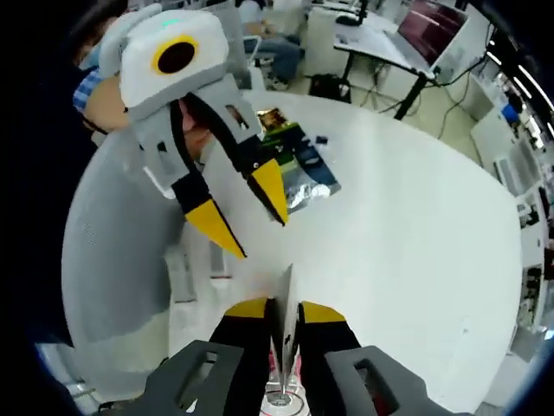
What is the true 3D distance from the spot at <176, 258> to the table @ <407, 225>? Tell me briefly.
Roughly 37 centimeters in a straight line.

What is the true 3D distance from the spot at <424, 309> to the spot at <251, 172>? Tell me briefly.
Roughly 35 centimeters in a straight line.

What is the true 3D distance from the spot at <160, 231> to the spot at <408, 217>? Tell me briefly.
Roughly 43 centimeters in a straight line.

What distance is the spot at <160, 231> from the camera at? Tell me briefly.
26 centimeters or so.

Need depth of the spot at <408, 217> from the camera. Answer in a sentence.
It's roughly 27 centimeters from the lens.

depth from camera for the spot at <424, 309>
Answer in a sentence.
I'd say 22 centimeters.

